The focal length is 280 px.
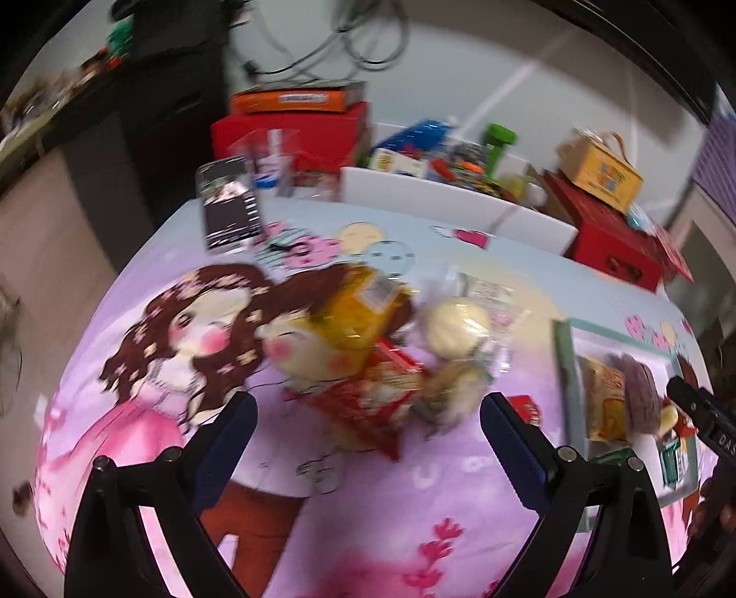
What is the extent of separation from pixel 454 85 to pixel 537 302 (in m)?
0.534

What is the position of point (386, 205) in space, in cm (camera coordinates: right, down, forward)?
(3.0, -17.3, 41.6)

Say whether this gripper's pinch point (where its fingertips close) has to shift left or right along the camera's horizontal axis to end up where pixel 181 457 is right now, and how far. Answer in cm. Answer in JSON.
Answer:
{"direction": "left", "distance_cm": 5.4}

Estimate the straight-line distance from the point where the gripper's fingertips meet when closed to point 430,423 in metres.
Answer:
0.081

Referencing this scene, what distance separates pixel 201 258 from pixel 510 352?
36.0 cm

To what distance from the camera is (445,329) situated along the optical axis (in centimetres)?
22.8

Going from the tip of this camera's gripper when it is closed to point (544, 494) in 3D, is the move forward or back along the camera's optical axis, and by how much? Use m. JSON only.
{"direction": "back", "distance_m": 0.075}

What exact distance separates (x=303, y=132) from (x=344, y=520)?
1.875 ft

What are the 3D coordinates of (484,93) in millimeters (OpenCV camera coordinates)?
(271, -515, 457)

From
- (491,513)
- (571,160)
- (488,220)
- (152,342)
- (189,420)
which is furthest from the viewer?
(571,160)

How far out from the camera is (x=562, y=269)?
36.0 cm

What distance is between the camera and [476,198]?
0.381 metres

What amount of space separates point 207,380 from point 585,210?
0.685 metres

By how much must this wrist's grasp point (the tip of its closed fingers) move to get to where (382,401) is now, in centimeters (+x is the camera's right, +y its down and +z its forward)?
(1.1, 2.2, 5.4)

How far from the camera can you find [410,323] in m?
0.268

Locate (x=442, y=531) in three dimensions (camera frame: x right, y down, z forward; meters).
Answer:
(0.057, 0.160, 0.160)

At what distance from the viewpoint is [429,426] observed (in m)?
0.208

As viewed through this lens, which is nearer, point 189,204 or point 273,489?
point 273,489

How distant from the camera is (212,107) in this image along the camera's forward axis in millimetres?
418

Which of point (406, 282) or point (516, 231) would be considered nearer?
point (406, 282)

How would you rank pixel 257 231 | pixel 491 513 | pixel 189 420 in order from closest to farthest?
pixel 491 513
pixel 189 420
pixel 257 231

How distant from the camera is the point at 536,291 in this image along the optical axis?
31.8 centimetres

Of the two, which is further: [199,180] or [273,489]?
[199,180]

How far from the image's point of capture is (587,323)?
259mm

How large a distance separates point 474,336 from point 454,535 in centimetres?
16.1

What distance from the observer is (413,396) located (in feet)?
0.595

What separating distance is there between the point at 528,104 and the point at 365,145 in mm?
417
